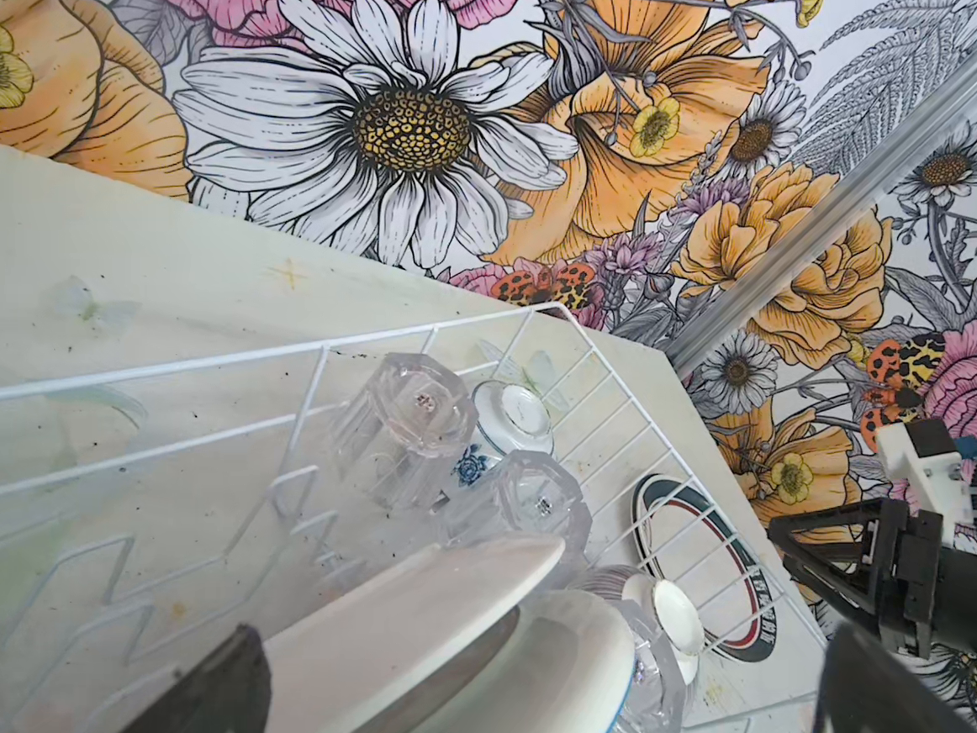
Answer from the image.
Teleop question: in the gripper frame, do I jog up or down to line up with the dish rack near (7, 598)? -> Down.
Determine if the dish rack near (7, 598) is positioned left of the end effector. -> yes
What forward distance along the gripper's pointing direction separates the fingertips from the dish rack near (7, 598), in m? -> 0.114 m.
